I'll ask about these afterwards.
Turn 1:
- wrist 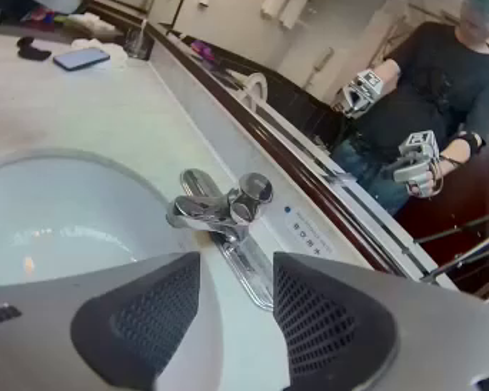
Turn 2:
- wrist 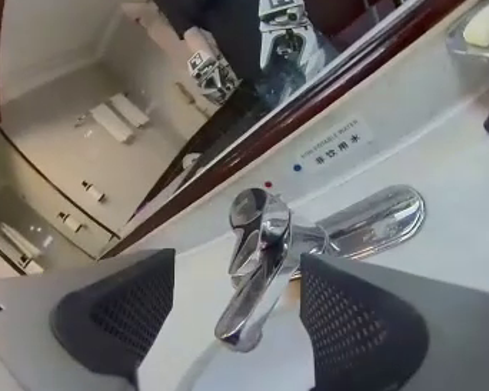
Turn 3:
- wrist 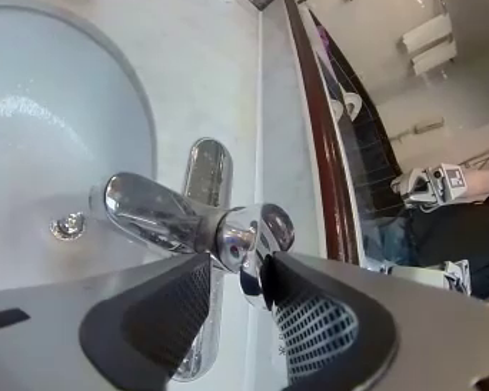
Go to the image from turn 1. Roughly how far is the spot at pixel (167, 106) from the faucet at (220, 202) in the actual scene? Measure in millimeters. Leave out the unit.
389
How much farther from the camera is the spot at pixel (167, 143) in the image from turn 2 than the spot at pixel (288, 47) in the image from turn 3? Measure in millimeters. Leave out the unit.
1404
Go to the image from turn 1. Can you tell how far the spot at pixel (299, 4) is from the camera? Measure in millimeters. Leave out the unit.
1229
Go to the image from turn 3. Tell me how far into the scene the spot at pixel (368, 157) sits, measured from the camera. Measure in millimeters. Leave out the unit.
1588
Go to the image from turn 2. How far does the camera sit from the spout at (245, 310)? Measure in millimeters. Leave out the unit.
154
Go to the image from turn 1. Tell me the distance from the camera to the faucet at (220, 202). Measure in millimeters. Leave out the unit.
288
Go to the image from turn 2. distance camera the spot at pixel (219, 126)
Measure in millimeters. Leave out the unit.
1845
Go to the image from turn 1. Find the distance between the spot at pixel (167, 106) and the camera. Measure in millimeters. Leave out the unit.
529
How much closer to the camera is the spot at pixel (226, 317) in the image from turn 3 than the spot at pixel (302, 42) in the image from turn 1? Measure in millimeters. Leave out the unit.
1293
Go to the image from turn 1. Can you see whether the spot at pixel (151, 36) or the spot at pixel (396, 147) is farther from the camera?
spot at pixel (396, 147)
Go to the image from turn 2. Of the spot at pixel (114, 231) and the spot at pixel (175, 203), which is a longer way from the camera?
spot at pixel (114, 231)
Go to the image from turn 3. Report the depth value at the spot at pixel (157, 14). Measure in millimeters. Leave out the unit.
252
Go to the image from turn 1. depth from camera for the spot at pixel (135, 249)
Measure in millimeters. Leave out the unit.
266
